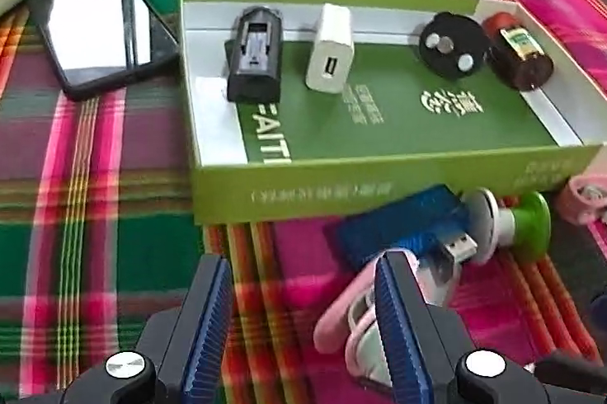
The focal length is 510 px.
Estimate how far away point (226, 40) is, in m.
0.295
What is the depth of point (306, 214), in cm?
21.1
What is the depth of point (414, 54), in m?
0.321
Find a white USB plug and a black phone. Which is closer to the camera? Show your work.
White USB plug: pixel (334, 46), depth ≈ 25.7 cm
Black phone: pixel (105, 38), depth ≈ 28.9 cm
Compare the depths: 25.7 < 28.9
Closer to the camera: white USB plug
